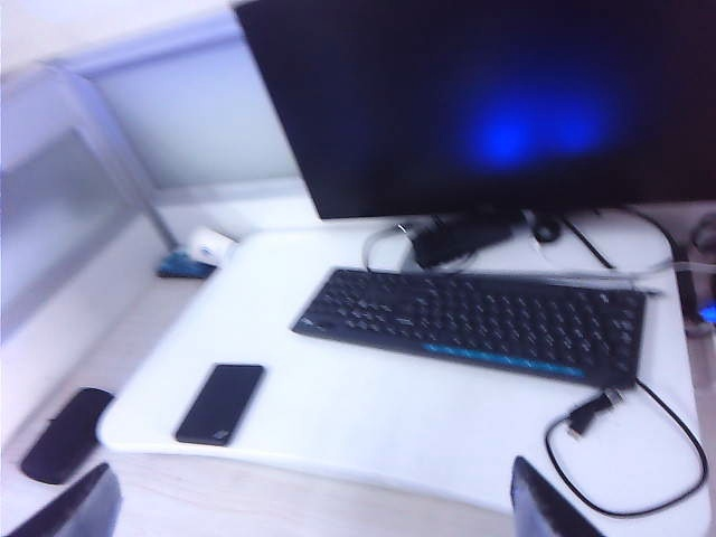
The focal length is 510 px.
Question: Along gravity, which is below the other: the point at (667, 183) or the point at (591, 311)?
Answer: The point at (591, 311) is lower.

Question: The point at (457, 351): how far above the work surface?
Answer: Its height is 0.020 m.

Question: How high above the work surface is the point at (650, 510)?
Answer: Its height is 0.000 m.

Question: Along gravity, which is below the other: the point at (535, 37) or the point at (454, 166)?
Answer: It's the point at (454, 166).

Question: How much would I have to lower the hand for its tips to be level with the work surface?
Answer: The drop is 0.400 m.

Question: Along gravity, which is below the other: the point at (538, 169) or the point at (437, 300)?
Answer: The point at (437, 300) is lower.

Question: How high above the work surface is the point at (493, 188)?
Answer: Its height is 0.121 m.

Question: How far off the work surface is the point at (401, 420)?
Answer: It's 0.000 m up.

